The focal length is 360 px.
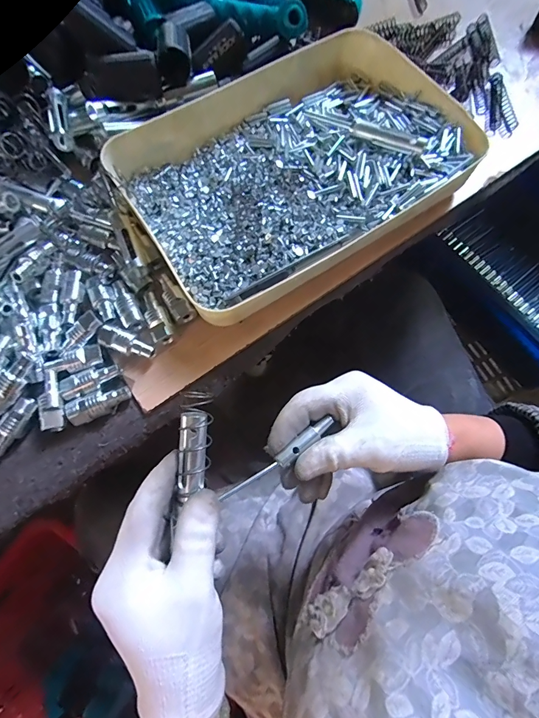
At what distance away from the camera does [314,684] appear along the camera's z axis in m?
0.207

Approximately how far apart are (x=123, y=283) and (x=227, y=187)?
0.483 ft

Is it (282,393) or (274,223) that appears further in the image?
(282,393)

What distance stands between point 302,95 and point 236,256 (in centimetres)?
24.8

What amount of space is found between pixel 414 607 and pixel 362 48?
527 millimetres

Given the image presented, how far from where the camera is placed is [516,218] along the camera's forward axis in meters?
0.687

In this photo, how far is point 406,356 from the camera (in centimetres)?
50.0

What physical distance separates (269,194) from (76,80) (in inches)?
9.32

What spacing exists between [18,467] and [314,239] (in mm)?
327

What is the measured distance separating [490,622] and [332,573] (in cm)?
13.0

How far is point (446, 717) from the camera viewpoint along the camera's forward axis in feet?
0.512

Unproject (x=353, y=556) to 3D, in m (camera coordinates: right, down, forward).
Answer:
(0.064, 0.149, 0.274)

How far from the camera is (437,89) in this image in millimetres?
366

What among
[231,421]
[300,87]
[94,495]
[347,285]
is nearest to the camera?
[347,285]

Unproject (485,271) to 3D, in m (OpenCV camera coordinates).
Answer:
(0.370, -0.149, 0.622)

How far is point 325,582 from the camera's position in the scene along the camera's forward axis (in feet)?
0.912

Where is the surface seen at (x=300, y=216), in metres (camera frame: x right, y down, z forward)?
(0.029, -0.135, 0.345)

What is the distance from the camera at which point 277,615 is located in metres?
0.382

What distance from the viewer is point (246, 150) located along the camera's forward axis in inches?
15.75

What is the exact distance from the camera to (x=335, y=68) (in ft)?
1.407

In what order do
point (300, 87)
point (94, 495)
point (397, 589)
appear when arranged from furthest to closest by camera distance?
point (94, 495) > point (300, 87) > point (397, 589)

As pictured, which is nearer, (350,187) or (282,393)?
(350,187)

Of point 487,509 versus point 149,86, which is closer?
point 487,509
